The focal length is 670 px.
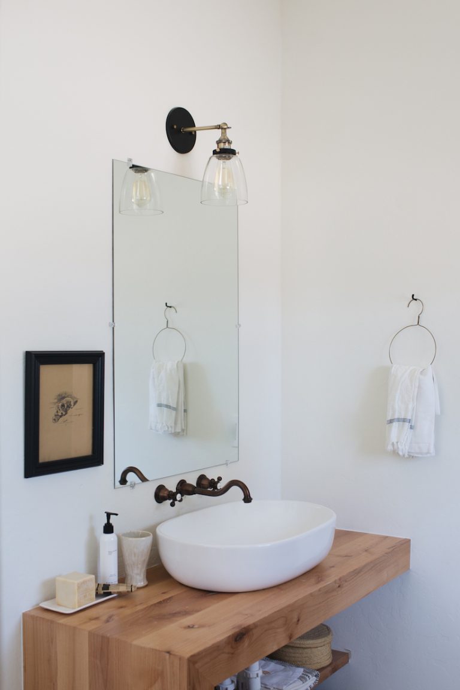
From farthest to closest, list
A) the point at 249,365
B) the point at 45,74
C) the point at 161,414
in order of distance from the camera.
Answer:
the point at 249,365 > the point at 161,414 > the point at 45,74

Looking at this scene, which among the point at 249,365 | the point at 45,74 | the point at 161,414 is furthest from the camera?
the point at 249,365

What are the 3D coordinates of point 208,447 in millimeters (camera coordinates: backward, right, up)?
(-2277, -75, -348)

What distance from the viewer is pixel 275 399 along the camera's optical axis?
262cm

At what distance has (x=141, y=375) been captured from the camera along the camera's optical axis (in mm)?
1987

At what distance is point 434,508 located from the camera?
7.38 feet

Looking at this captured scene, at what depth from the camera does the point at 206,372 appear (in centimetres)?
227

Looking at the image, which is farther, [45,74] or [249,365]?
[249,365]

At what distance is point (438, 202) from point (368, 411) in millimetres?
772

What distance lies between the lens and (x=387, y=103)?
238 cm

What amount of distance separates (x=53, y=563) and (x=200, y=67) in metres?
1.62

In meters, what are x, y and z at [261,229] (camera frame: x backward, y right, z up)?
(-2.55, 0.12, 0.44)

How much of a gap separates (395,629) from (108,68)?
2034mm

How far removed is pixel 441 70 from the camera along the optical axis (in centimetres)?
226

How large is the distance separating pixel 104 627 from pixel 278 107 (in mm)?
1994

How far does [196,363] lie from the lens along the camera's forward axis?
7.29 ft

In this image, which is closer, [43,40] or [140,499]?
[43,40]

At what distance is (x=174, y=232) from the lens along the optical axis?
2.13 m

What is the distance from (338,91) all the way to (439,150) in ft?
1.59

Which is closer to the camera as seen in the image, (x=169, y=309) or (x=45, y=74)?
(x=45, y=74)

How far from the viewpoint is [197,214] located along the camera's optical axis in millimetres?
2232

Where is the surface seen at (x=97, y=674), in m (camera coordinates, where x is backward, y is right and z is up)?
(-1.48, -0.29, -0.73)

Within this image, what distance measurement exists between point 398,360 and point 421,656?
100 cm
